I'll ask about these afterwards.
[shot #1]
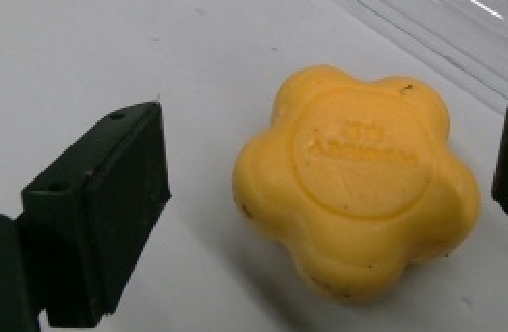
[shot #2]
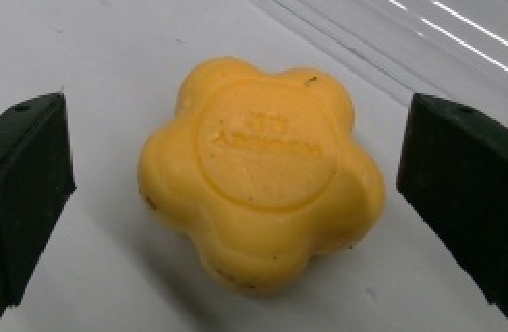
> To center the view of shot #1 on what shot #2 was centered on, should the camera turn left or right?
right
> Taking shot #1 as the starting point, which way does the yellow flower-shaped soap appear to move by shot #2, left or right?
left
